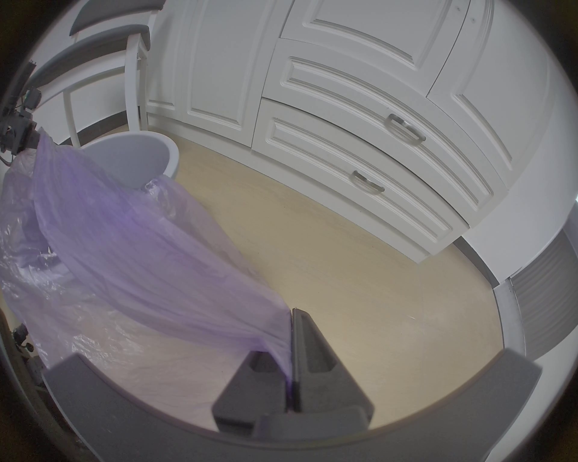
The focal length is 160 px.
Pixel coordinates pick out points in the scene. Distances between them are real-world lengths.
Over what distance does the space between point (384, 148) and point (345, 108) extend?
0.14m

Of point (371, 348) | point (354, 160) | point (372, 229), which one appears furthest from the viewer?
point (372, 229)

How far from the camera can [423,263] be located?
55.6 centimetres

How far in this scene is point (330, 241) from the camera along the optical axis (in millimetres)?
459

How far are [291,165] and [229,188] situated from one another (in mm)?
216

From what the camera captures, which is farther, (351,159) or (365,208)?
(365,208)

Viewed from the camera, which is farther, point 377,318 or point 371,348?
point 377,318

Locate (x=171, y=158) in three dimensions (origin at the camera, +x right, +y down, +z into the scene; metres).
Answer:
(-0.121, -0.076, 0.127)

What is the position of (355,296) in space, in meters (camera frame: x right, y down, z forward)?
(0.172, 0.165, 0.366)

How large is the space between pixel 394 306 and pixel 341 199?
1.246ft

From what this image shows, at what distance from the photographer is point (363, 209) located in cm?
49.7

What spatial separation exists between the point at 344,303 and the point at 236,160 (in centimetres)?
61.4

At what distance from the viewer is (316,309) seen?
31.8cm

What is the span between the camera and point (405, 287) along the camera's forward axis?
1.439 ft

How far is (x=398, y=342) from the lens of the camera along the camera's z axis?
307 millimetres

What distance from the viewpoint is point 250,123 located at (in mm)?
442

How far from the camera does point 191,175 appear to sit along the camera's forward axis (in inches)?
17.99

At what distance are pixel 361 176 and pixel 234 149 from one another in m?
0.47

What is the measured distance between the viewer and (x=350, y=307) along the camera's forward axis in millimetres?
342

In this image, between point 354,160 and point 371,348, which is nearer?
point 371,348

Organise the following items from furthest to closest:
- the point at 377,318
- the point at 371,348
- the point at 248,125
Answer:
1. the point at 248,125
2. the point at 377,318
3. the point at 371,348

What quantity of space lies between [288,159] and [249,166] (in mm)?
173

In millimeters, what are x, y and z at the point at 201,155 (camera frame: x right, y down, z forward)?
(-355, -308, 541)
